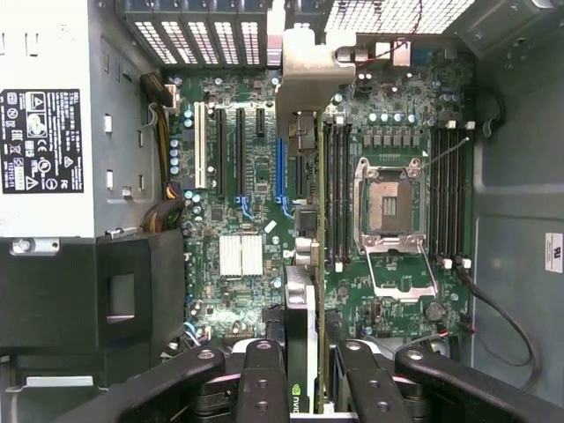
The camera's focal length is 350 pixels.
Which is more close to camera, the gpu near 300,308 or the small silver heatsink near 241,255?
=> The gpu
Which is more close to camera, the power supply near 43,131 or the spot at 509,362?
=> The power supply near 43,131
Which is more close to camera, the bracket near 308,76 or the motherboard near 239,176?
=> The bracket
